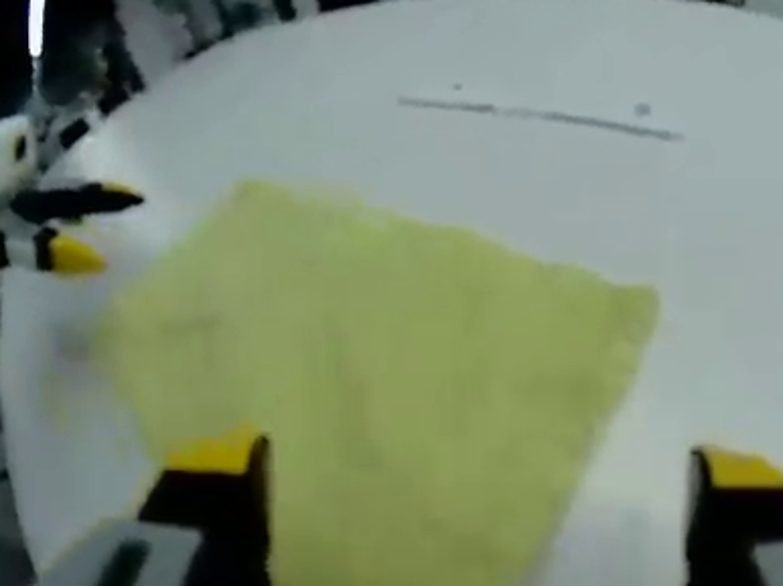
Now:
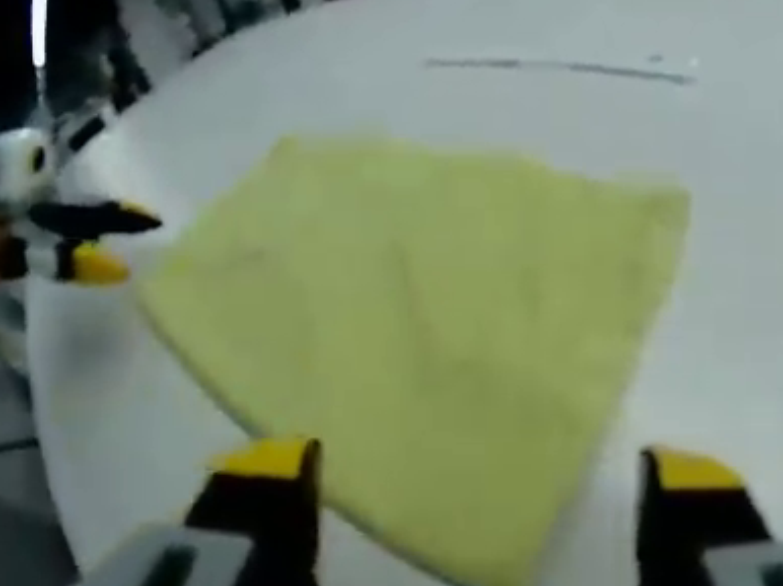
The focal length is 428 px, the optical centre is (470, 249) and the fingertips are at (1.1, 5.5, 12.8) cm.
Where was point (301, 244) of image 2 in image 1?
[249, 310]
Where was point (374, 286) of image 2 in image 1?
[315, 374]
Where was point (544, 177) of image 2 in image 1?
[498, 262]
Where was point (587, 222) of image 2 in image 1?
[540, 323]
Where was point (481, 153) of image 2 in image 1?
[440, 223]
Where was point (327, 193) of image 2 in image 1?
[280, 255]
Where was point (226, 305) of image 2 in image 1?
[177, 362]
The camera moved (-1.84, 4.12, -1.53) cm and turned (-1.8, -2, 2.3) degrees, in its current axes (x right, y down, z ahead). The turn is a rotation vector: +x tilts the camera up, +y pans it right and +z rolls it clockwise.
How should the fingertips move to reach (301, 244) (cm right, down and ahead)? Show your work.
In image 1: (249, 310)
Lens distortion: too large to triangulate
Estimated depth ≈ 26.9 cm
Right of the camera ≈ -11.3 cm
Down from the camera ≈ -0.4 cm
Offset = (right, down, depth) - fingertips = (-11.3, -0.4, 26.9) - (1.1, 5.5, 12.8) = (-12.4, -5.9, 14.1) cm
If I closed now, would that point be between the fingertips? no
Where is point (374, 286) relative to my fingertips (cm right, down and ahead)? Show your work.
In image 1: (315, 374)
Lens distortion: too large to triangulate
Estimated depth ≈ 22.5 cm
Right of the camera ≈ -5.2 cm
Down from the camera ≈ 2.0 cm
Offset = (right, down, depth) - fingertips = (-5.2, 2.0, 22.5) - (1.1, 5.5, 12.8) = (-6.3, -3.5, 9.7) cm
If I closed now, would that point be between the fingertips? no
